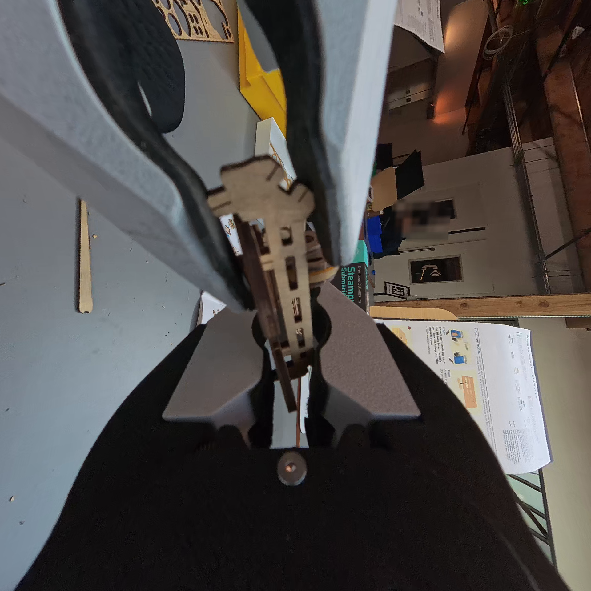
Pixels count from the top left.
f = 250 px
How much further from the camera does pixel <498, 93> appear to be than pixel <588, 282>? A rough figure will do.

~120 centimeters

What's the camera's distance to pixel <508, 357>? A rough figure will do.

~53 centimeters

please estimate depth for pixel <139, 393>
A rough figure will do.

~7 centimeters

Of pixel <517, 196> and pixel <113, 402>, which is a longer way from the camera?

pixel <517, 196>

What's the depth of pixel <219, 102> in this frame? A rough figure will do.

~36 centimeters

